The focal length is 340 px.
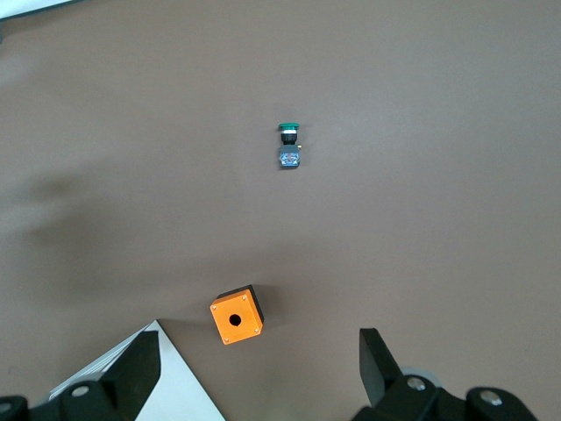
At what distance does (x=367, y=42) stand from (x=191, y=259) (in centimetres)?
52.7

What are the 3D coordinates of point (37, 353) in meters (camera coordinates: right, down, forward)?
(-0.526, 0.305, 0.721)

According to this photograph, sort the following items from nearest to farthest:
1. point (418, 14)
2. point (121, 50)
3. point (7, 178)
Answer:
1. point (418, 14)
2. point (121, 50)
3. point (7, 178)

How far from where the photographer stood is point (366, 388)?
0.461ft

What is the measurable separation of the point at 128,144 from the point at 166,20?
24.4 centimetres

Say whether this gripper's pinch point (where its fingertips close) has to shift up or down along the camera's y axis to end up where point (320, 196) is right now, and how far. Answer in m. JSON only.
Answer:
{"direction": "up", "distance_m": 0.088}

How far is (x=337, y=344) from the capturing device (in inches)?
26.39

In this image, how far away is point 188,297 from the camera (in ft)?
2.243

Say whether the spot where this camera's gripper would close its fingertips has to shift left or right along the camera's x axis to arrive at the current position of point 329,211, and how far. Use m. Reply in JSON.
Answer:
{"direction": "right", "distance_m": 0.099}

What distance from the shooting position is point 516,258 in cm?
62.8

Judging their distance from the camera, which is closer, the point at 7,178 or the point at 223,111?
the point at 223,111

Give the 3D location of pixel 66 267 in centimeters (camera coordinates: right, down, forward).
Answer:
(-44.9, 11.4, 69.7)

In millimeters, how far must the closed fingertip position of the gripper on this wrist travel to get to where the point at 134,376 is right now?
59

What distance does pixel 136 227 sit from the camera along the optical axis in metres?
0.678

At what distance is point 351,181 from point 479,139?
241mm

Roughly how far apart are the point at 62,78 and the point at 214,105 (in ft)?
1.014

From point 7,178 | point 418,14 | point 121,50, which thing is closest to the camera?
point 418,14

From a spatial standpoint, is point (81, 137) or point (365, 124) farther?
point (81, 137)

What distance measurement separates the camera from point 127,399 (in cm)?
12.1

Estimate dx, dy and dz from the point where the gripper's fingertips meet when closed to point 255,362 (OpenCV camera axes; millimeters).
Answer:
(-44, 247, 523)

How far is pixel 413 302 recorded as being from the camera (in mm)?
651

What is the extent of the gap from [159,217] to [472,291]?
622mm

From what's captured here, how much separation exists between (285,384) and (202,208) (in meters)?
0.394

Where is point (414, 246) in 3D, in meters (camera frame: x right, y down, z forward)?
(0.249, 0.065, 0.640)

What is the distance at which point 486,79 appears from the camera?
1.975 ft

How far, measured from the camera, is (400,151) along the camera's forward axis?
62.6cm
